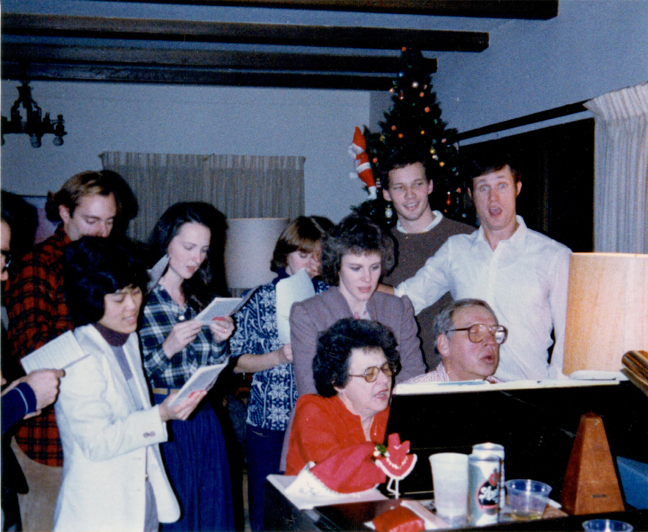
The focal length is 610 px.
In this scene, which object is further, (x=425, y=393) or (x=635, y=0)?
(x=635, y=0)

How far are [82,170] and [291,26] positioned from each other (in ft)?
9.86

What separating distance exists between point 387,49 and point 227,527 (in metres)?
4.67

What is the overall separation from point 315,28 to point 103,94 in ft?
9.67

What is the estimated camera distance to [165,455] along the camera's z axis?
2117 mm

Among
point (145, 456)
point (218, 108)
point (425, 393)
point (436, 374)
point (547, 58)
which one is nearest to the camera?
point (425, 393)

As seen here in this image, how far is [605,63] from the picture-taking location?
11.7 ft

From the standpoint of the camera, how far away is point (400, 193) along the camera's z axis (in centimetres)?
285

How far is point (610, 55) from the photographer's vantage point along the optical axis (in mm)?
3535

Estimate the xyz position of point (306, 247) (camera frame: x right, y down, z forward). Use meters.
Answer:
(-0.08, -0.09, 2.82)

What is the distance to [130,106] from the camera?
21.6 feet

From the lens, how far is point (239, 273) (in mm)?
4242

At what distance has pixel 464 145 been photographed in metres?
5.30

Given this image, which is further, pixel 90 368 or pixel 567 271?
pixel 567 271

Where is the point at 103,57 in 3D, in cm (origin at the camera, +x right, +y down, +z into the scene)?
(-196, -185, 542)

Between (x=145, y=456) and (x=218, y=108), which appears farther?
(x=218, y=108)

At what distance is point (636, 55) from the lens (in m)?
3.33

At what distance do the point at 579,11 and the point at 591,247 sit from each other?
58.0 inches

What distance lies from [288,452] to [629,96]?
109 inches

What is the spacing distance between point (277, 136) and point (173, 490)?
17.6 feet

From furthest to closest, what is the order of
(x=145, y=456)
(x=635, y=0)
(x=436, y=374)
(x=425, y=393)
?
(x=635, y=0), (x=436, y=374), (x=145, y=456), (x=425, y=393)

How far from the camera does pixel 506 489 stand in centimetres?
154

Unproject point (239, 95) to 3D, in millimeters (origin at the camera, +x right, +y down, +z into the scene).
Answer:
(-952, -1912, 6836)
